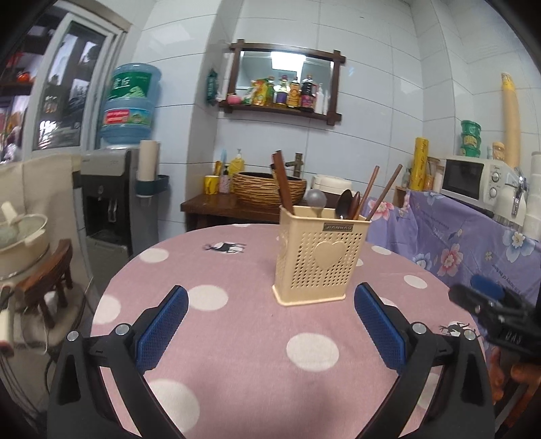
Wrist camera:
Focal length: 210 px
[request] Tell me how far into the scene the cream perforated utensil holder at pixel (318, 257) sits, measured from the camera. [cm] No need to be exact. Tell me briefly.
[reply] Roughly 30 cm.
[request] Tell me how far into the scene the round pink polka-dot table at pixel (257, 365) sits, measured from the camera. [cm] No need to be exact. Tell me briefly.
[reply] Roughly 21 cm.
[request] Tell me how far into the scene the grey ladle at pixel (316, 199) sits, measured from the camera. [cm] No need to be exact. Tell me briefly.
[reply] Roughly 35 cm.
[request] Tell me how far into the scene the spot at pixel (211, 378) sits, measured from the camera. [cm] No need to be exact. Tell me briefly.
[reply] Roughly 18 cm.
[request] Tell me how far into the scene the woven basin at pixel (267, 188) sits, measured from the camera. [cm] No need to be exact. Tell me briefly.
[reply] Roughly 89 cm.
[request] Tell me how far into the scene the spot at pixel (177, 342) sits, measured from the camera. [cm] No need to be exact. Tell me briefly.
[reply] Roughly 22 cm.
